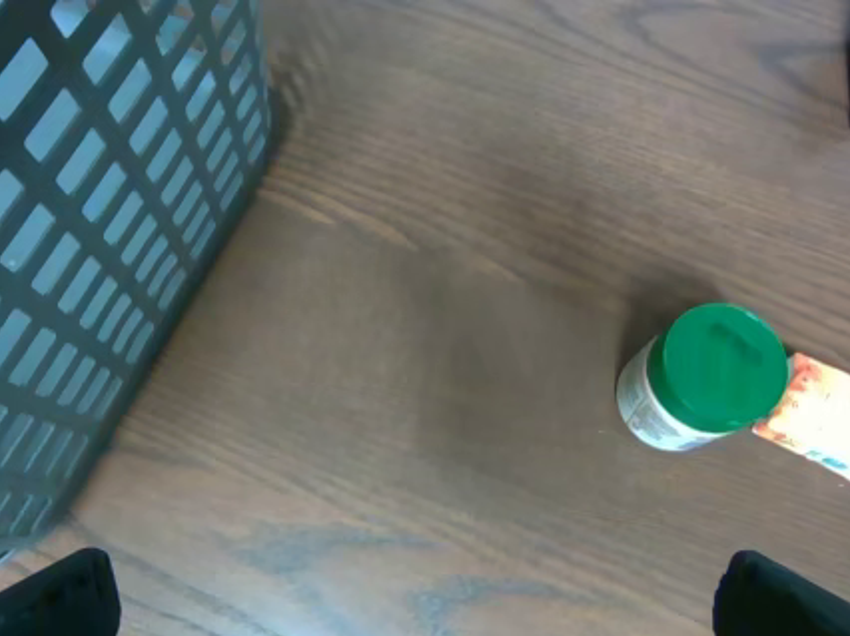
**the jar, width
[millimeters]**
Maybe 62 mm.

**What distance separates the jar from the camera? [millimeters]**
It's roughly 330 mm from the lens.

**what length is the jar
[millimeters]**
It's about 94 mm long.

